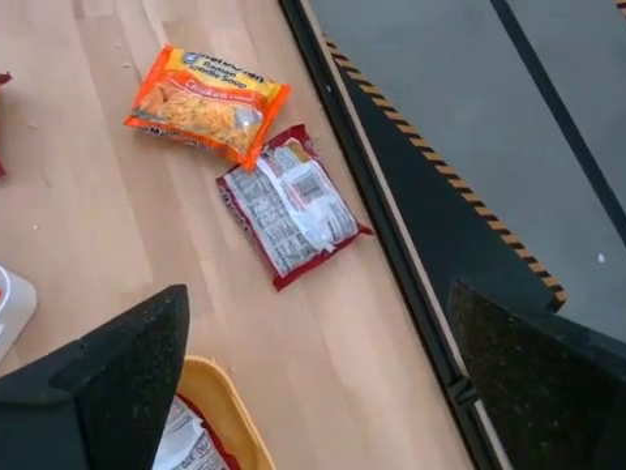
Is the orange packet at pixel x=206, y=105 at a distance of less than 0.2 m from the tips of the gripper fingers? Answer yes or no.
no

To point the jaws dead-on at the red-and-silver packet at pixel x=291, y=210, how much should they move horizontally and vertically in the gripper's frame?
Go 0.4 cm to the right and 7.3 cm down.

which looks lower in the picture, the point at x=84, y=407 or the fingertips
The point at x=84, y=407 is lower in the picture.

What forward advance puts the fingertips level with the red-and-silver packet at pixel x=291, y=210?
31.0 cm or so.

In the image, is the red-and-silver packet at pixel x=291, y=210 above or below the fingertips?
The red-and-silver packet at pixel x=291, y=210 appears above the fingertips in the image.

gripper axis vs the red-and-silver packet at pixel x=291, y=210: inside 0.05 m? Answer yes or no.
no

